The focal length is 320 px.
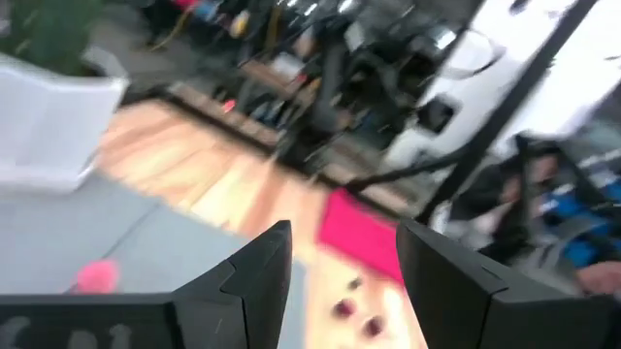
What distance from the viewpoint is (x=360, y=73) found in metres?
0.468

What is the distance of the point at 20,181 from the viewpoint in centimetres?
32.5

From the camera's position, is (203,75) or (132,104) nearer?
(132,104)

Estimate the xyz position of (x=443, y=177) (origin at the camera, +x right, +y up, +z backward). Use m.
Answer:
(0.325, 0.000, -0.782)

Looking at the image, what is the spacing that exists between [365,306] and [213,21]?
4113 millimetres

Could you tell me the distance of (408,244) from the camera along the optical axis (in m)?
0.095

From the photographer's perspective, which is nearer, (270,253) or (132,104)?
(270,253)

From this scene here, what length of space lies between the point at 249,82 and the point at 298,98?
0.338 meters

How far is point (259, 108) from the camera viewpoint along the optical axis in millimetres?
3004

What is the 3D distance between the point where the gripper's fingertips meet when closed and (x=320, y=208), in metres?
0.564

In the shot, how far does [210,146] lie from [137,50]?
3.892m

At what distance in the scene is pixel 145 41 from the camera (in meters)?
4.138

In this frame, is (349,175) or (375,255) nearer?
(375,255)

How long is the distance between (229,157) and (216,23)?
373.5cm

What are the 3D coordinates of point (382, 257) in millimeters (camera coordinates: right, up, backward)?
(132, -152, -599)

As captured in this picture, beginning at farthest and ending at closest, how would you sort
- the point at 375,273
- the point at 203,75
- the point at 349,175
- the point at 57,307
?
the point at 203,75, the point at 349,175, the point at 375,273, the point at 57,307

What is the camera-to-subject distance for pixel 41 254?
286 mm

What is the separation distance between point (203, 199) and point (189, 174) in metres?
0.064

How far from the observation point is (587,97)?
3.811m

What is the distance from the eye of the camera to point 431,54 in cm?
47.1

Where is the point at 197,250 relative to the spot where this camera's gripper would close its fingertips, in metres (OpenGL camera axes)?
(-0.155, -0.071, -0.280)

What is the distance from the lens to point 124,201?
39.9 cm

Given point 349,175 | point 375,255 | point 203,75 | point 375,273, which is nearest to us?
point 375,273

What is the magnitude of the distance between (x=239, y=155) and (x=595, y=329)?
2.273ft

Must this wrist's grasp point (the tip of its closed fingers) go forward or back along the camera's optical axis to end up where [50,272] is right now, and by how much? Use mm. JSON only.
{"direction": "forward", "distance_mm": 167}

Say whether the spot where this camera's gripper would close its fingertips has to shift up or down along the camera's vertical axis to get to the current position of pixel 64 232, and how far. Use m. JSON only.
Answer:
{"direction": "down", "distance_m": 0.037}

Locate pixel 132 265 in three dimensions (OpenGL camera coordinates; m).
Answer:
(-0.189, -0.091, -0.324)
